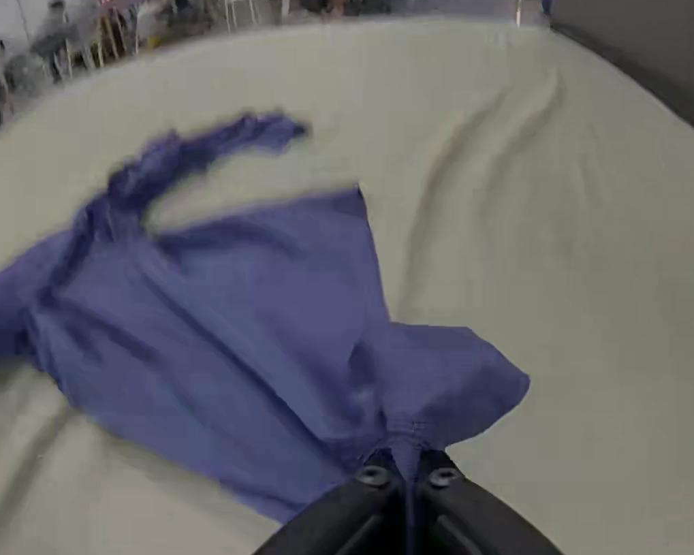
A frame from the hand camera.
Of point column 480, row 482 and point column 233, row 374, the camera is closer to point column 480, row 482.
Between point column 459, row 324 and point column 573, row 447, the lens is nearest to point column 573, row 447.
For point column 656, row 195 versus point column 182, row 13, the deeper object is point column 182, row 13.
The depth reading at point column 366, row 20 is 106 centimeters.
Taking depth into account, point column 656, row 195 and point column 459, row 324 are 31 centimeters apart.
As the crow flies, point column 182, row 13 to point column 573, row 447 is 507 centimeters.
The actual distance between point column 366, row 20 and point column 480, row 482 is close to 127 centimeters.
